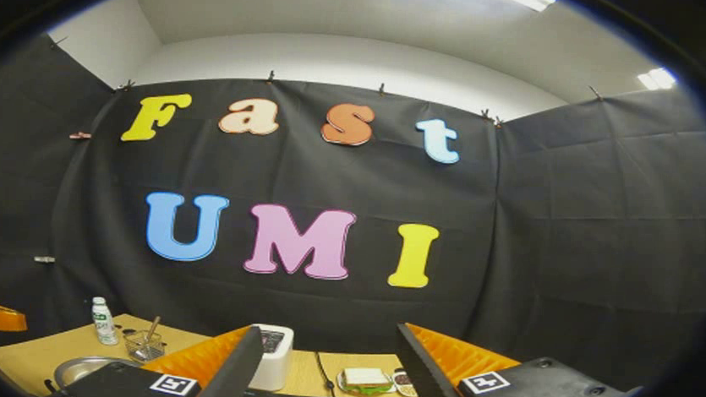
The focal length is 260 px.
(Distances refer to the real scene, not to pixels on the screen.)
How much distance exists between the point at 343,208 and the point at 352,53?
2.887ft

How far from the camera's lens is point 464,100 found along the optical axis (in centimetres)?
102.8

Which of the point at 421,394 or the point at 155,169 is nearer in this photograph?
the point at 421,394

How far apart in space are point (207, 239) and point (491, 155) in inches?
46.33

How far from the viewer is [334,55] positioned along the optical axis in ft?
3.35

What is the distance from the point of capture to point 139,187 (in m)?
0.72

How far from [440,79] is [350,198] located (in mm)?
831

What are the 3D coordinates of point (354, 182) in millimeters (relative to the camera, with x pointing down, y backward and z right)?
(-60, -852, 6)

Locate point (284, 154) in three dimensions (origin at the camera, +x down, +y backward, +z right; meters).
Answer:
(-0.173, -0.836, -0.225)

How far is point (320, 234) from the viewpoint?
0.80 meters

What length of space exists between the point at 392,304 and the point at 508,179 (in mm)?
727

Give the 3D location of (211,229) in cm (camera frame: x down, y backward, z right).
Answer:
(10.1, -75.3, -46.7)

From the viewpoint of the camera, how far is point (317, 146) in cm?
85.7

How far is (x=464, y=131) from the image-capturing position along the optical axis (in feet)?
3.20

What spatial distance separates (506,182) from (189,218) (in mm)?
1210

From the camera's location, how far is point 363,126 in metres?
0.90

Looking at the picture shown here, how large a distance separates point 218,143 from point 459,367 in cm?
96.2

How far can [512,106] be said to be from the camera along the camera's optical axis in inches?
42.70

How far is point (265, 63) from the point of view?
3.247ft

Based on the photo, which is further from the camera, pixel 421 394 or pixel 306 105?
pixel 306 105

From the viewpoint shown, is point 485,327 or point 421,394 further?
point 485,327
